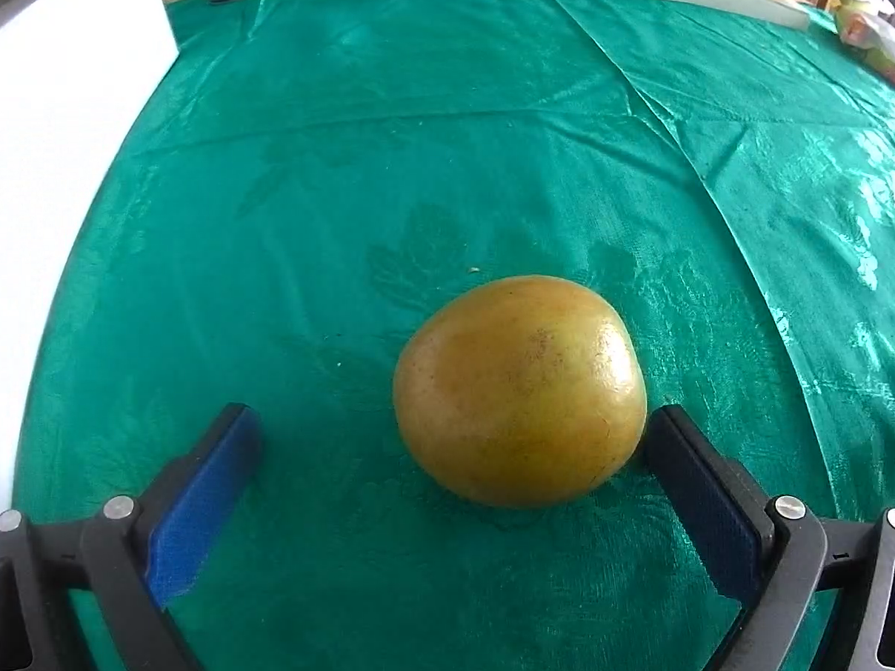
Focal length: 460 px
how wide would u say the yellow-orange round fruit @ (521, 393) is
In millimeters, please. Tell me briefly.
The physical width of the yellow-orange round fruit @ (521, 393) comes out to 49 mm.

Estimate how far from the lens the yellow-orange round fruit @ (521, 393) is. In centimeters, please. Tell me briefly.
In camera coordinates, the yellow-orange round fruit @ (521, 393) has a depth of 7.6 cm.

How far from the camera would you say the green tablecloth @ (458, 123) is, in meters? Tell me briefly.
From the lens, the green tablecloth @ (458, 123) is about 0.185 m away.

